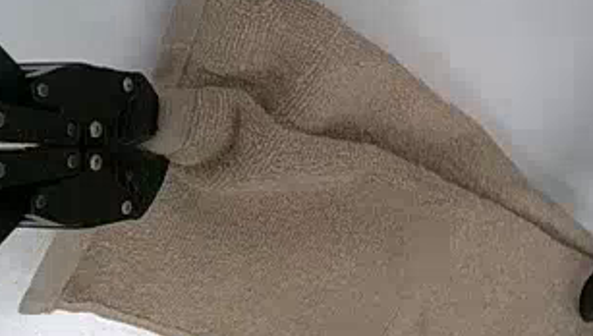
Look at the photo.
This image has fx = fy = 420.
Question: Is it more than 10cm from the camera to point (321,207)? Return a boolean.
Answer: true

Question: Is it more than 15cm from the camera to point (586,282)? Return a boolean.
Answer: true

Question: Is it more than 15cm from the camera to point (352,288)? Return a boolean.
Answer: true

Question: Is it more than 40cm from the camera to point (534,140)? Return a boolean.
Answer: false

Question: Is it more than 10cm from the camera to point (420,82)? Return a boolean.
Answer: true

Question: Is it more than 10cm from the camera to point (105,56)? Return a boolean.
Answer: true

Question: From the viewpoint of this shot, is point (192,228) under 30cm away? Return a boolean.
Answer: true

